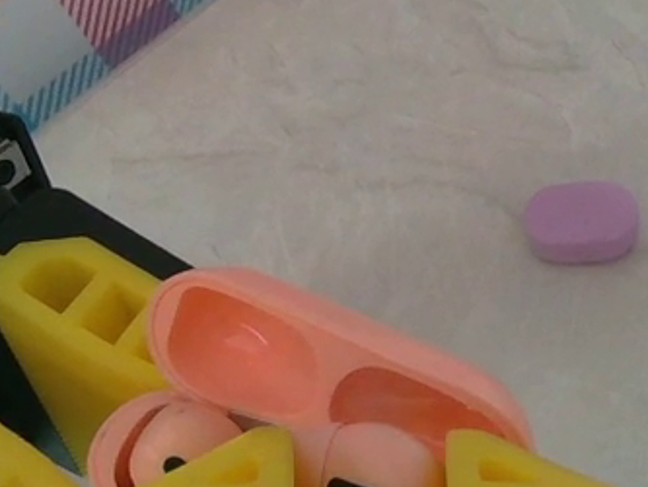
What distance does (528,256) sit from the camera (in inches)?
16.66

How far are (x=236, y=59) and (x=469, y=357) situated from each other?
33.1 centimetres

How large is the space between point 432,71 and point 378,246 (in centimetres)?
14.7

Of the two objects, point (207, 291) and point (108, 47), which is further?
point (108, 47)

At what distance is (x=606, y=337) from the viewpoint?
382 millimetres

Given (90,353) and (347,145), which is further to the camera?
(347,145)

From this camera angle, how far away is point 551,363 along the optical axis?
385 millimetres

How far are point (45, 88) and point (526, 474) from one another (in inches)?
28.01

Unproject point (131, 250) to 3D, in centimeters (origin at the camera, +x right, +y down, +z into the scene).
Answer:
(-3.5, 0.1, 14.1)

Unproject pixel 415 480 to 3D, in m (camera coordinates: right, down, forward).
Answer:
(0.011, 0.027, 0.090)

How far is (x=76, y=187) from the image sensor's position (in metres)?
0.588

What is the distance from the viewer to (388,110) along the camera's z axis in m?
0.524

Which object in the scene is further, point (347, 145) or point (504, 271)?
point (347, 145)

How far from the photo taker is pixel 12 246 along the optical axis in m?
0.138

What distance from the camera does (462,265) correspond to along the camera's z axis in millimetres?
434

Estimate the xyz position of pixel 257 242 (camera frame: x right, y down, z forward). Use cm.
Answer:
(-4.2, -0.1, 49.7)

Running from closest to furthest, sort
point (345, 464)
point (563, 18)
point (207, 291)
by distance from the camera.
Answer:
point (345, 464) → point (207, 291) → point (563, 18)

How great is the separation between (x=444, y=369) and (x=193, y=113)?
20.40 inches

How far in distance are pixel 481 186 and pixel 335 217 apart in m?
0.094

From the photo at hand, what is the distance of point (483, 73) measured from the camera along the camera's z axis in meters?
0.512

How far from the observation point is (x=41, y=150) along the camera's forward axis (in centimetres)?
63.2

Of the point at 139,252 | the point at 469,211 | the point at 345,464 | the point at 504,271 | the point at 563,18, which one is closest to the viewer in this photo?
the point at 345,464

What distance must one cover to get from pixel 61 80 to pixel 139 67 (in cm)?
10.6
